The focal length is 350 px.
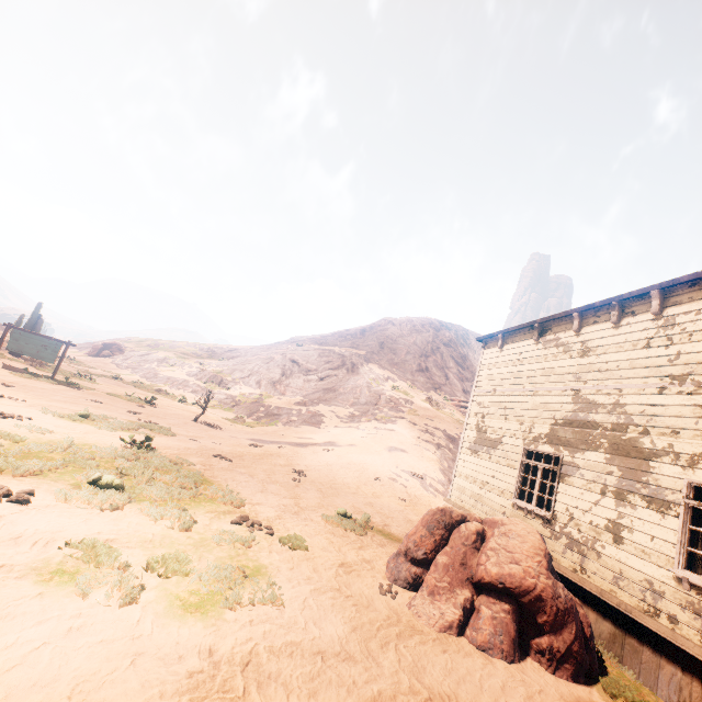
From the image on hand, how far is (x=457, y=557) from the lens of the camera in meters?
6.32

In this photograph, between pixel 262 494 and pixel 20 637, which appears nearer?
pixel 20 637

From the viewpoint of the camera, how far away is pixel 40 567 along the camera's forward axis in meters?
4.14

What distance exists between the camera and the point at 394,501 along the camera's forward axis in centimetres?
1455

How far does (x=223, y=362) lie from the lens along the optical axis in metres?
46.3

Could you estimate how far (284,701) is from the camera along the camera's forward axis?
10.9ft

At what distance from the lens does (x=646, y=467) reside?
657 cm

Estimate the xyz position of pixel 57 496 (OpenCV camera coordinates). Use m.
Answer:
(-4.91, 2.43, 5.88)

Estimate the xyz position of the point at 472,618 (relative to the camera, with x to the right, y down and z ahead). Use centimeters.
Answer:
(197, 435, 571)

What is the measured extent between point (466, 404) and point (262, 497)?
33841 mm

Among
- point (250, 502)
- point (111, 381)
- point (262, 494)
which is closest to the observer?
point (250, 502)

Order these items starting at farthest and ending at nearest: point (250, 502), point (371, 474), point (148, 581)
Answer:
point (371, 474)
point (250, 502)
point (148, 581)

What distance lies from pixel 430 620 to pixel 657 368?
21.0ft

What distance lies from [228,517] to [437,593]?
439 cm

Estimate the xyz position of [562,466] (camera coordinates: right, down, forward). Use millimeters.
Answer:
(5043, 2764, 8383)

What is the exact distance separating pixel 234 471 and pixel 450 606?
25.8ft

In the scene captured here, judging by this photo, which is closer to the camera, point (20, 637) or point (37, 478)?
point (20, 637)

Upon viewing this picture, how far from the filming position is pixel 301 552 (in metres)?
6.80

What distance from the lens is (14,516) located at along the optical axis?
5074mm

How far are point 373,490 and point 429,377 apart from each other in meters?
32.7

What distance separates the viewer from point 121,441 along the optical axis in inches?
420

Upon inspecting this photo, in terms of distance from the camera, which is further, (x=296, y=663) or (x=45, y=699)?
(x=296, y=663)

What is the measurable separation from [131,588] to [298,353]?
39279 mm
